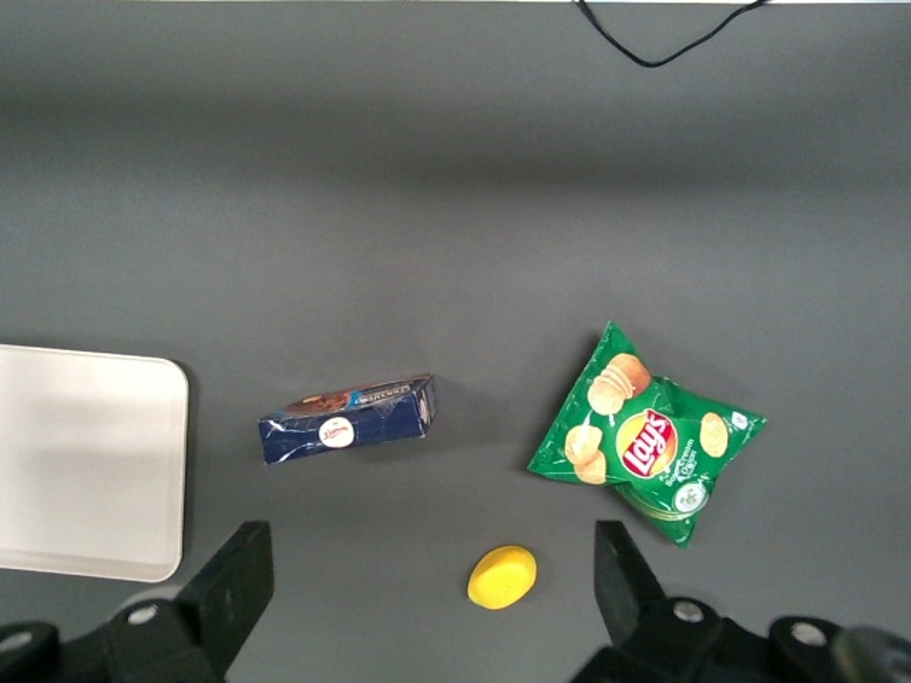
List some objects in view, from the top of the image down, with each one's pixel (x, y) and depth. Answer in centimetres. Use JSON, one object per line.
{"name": "blue cookie box", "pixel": [404, 409], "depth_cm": 47.4}
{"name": "green chip bag", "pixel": [664, 447], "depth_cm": 55.6}
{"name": "yellow lemon", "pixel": [503, 576], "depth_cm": 59.2}

